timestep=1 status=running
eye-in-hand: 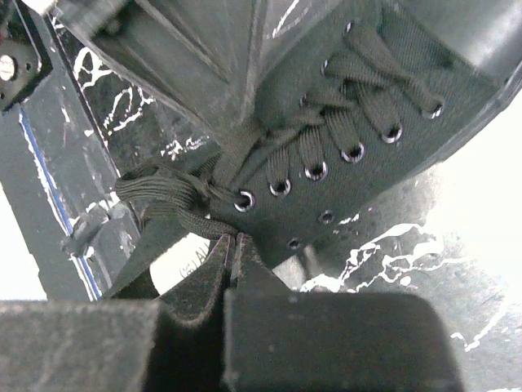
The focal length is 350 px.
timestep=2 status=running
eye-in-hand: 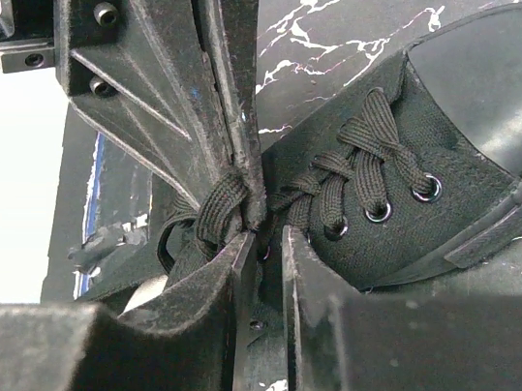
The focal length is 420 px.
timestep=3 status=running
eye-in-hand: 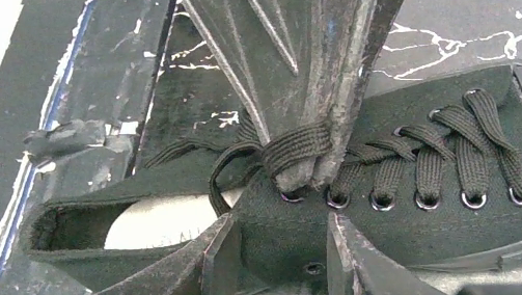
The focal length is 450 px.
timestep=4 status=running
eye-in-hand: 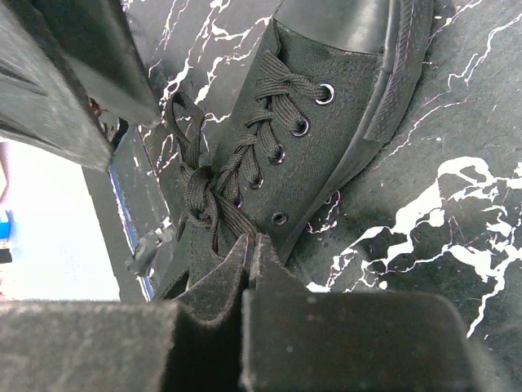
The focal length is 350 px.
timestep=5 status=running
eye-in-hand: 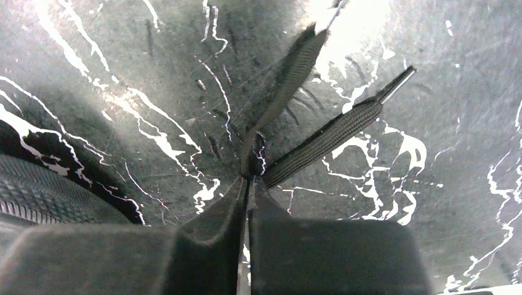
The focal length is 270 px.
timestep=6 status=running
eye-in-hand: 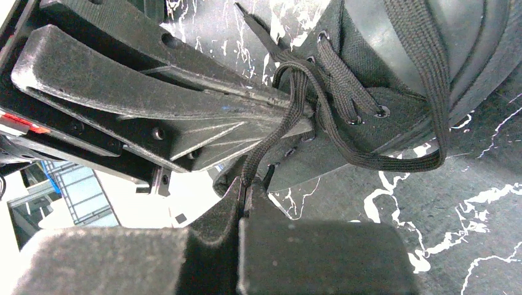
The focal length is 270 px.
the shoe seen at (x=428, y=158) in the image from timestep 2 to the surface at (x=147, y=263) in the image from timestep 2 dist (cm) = 12.9
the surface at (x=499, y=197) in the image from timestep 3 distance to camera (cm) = 15.1
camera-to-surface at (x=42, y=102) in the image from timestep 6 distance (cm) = 9.4
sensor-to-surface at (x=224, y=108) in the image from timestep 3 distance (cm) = 26.0
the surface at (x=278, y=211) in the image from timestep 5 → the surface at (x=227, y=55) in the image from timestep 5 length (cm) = 6.3
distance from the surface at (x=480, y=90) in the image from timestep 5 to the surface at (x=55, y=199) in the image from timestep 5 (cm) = 19.3
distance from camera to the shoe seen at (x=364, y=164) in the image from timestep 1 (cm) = 14.2
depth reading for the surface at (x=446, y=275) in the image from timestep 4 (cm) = 15.6
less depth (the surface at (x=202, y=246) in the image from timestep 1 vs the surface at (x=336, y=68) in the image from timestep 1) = surface at (x=336, y=68) in the image from timestep 1
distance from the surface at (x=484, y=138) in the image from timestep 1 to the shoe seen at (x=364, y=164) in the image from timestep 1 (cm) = 6.8
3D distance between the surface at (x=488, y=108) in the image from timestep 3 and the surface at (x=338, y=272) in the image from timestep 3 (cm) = 10.2
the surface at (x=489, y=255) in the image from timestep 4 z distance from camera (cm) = 14.5
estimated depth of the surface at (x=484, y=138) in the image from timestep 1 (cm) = 16.6
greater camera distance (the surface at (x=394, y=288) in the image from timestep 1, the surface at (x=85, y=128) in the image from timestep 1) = surface at (x=85, y=128) in the image from timestep 1
